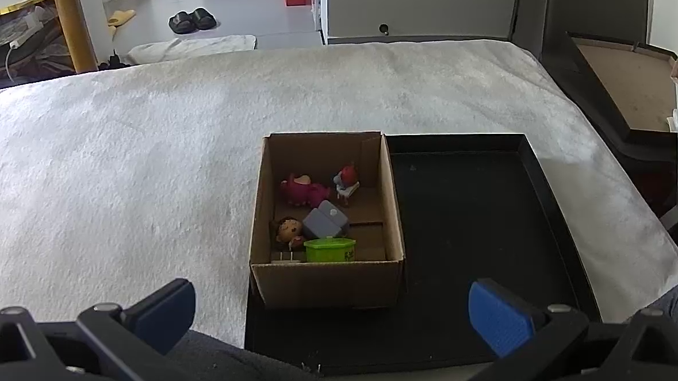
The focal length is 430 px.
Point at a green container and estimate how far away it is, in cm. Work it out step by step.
Position in the image: (329, 250)
Opposite edges: (306, 250), (355, 250)
Size in pixels = 355 - 306 = 49 px
True size ≈ 5.3 cm
Depth = focal length × true size / size in pixels = 430 × 5.3 / 49 = 46.5 cm
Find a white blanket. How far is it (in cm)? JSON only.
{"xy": [108, 141], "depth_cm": 71.5}
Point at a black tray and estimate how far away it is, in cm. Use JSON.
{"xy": [477, 233], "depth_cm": 54.3}
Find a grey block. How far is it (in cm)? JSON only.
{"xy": [326, 221], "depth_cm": 50.4}
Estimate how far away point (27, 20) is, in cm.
130.3
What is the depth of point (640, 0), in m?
0.93
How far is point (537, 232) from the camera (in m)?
0.54
